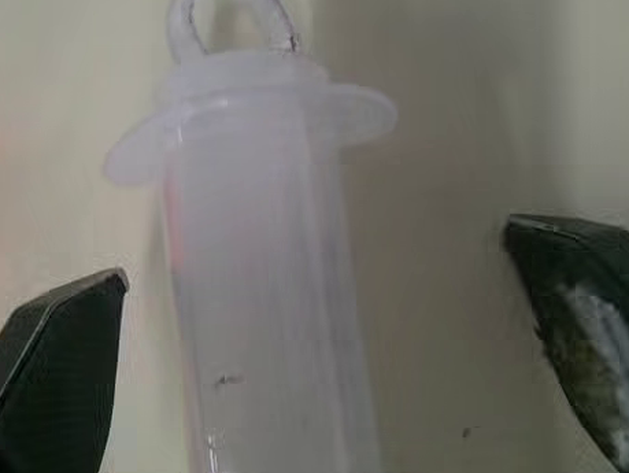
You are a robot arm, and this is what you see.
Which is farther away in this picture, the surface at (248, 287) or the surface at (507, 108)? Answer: the surface at (507, 108)
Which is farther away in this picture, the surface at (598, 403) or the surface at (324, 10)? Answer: the surface at (324, 10)
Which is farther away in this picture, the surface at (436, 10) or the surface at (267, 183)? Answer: the surface at (436, 10)
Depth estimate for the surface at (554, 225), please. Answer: 8.7 centimetres
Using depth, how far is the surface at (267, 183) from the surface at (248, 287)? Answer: 1.7 centimetres
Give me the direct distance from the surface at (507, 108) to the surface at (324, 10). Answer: 4.5 centimetres
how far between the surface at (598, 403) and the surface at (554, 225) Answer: 2.6 centimetres
